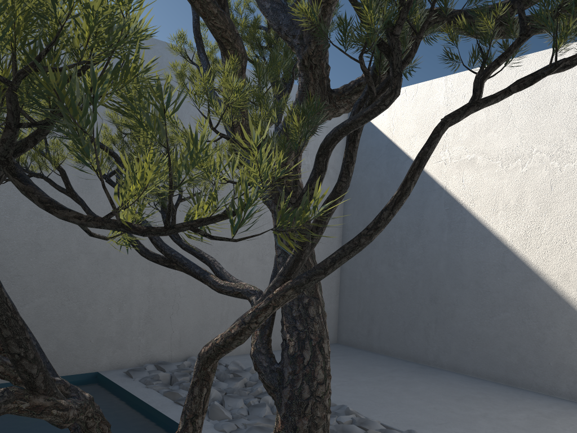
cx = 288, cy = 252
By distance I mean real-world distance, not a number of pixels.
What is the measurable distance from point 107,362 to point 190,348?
2.45ft

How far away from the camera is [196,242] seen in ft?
14.7

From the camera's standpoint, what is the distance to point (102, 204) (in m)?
3.94

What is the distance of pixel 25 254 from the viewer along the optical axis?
3.60 metres

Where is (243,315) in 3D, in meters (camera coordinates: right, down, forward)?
(-0.09, 0.13, 1.01)

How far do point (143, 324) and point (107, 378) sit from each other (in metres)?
0.56

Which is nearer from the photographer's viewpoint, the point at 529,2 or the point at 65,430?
the point at 529,2

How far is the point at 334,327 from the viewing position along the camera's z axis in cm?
566

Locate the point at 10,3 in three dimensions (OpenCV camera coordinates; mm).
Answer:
(-177, -159, 317)

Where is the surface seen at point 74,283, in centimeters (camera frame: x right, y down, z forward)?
(-165, 24, 383)

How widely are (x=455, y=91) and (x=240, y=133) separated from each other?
12.9 ft

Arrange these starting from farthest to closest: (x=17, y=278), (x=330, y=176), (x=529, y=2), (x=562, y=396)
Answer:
(x=330, y=176), (x=562, y=396), (x=17, y=278), (x=529, y=2)

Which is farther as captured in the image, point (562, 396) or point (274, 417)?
point (562, 396)

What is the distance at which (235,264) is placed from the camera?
188 inches

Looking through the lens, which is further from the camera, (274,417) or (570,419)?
(570,419)

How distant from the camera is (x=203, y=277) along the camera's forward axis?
5.40 ft

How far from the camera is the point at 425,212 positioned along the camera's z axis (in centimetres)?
484

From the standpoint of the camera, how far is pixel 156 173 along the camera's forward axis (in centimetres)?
33

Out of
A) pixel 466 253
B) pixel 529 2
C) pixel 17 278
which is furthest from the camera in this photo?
pixel 466 253

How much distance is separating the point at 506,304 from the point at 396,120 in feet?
7.09

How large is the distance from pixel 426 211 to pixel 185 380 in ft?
8.97

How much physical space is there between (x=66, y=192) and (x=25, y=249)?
2.22 m

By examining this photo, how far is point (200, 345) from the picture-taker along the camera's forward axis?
4.56 metres
